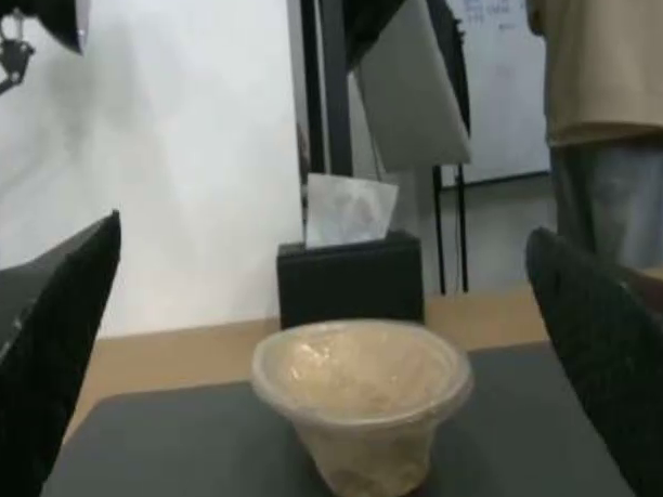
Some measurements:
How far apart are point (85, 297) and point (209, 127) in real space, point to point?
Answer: 78.3 centimetres
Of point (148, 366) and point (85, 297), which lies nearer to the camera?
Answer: point (85, 297)
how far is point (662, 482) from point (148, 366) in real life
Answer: 68.1 centimetres
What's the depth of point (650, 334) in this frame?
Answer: 9.2 centimetres
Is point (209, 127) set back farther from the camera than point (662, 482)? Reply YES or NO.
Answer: YES
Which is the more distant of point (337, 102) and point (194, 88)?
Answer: point (337, 102)
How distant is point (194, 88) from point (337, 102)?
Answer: 28.2 centimetres
